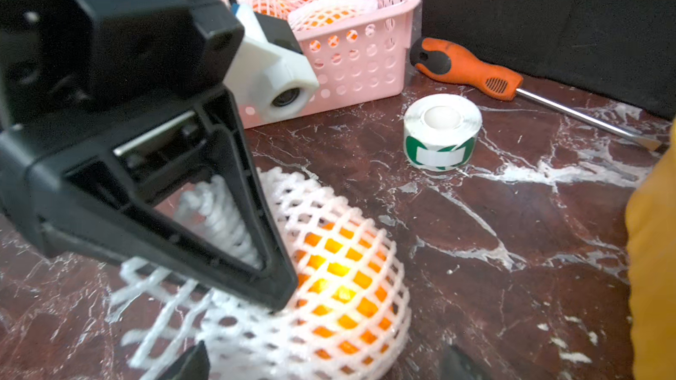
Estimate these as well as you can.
**From the camera's perspective, should a hand pushing the tape roll sideways toward the gripper start on its right or left side?**
right

**To tow the tape roll further from the centre of the photo, which side of it should the rope be tied to, left or right?**
right

